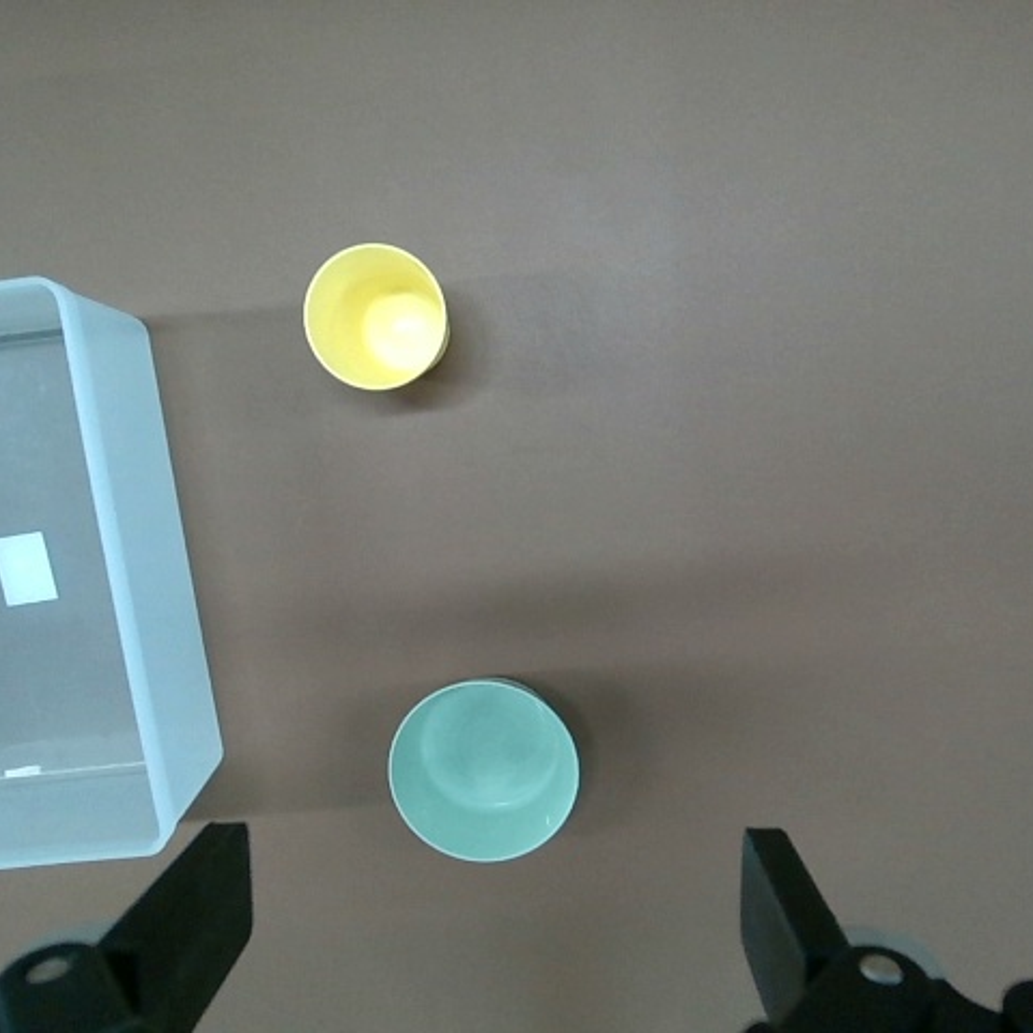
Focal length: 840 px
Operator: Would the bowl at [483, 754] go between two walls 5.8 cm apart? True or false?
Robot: False
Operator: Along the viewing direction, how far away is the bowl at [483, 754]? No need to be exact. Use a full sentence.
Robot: The range from the camera to the bowl at [483, 754] is 57 cm.
